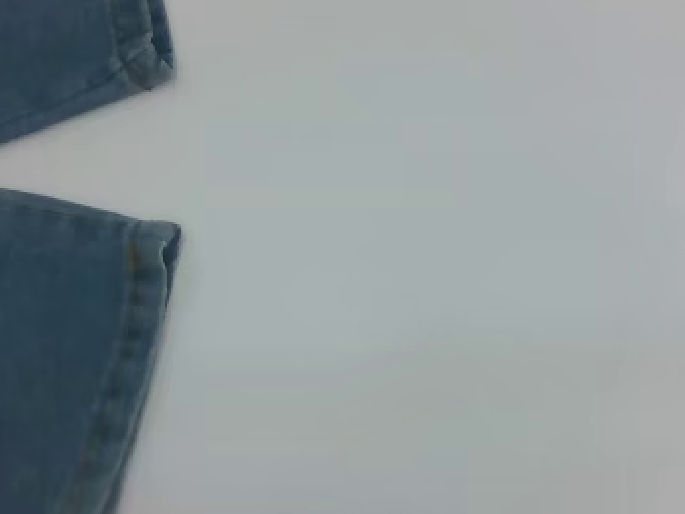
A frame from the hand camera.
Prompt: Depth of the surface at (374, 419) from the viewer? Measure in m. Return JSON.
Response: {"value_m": 0.445}

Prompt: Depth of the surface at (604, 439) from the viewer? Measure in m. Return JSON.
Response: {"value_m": 0.436}

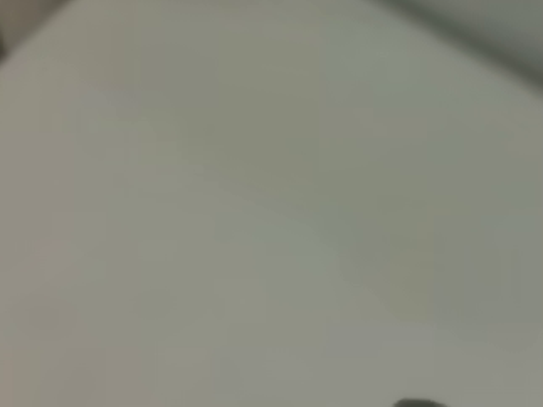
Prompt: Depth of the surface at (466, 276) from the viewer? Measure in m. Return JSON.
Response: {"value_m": 0.656}

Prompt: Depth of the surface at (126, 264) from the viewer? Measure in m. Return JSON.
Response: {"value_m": 0.732}

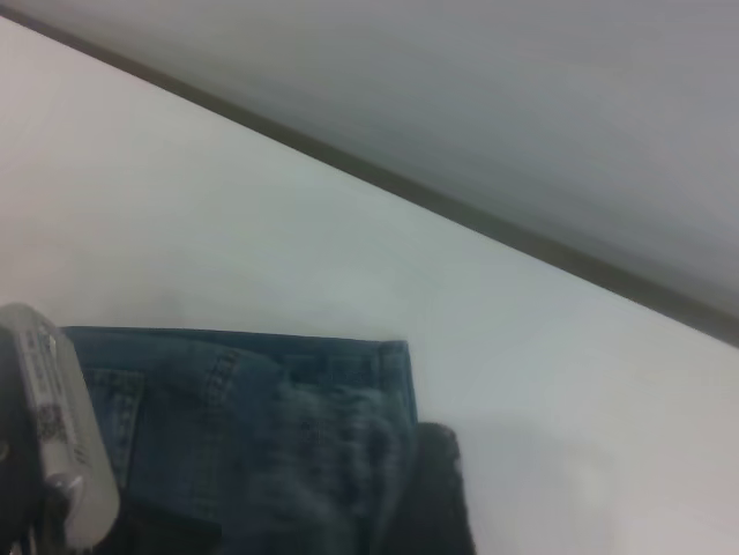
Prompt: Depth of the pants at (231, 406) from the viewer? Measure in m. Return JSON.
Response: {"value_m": 0.429}

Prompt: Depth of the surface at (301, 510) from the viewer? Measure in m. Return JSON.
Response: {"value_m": 0.414}

